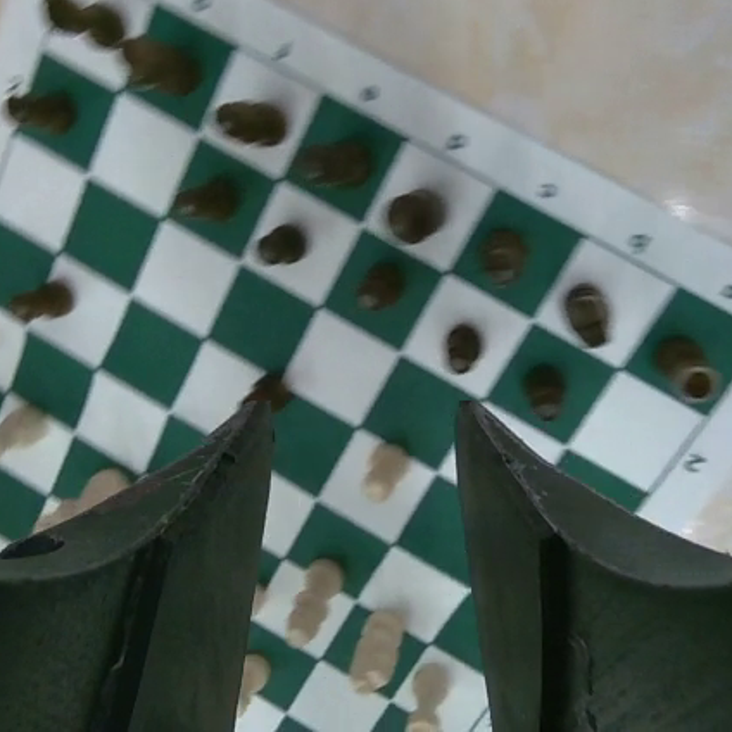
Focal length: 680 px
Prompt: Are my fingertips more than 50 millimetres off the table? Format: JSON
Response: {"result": true}

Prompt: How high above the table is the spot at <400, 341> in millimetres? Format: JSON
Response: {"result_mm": 0}

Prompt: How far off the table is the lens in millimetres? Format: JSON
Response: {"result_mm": 257}

